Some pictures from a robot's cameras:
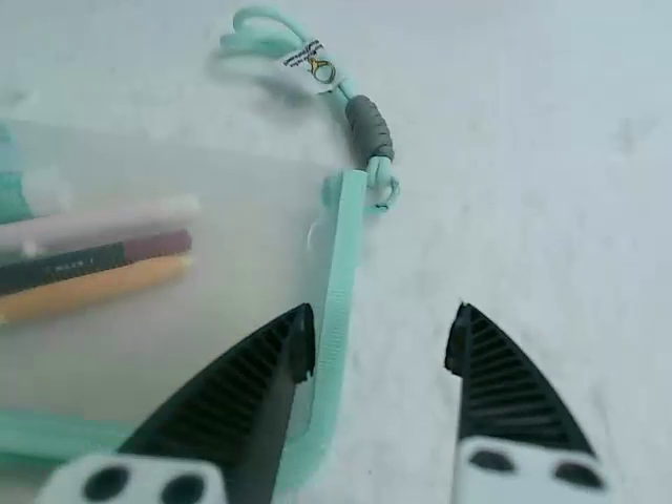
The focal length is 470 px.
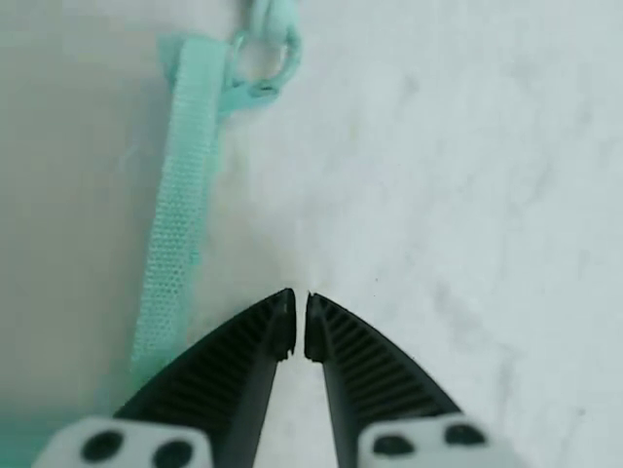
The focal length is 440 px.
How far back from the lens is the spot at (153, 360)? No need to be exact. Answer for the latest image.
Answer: 13 centimeters
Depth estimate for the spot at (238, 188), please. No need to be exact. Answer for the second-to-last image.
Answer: 23 centimeters
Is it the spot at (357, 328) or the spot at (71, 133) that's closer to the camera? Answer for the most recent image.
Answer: The spot at (357, 328)
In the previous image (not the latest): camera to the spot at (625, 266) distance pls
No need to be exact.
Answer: 24 centimeters
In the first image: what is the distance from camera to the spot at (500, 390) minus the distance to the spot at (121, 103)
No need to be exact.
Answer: -15 centimeters
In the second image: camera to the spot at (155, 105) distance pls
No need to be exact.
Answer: 14 centimeters
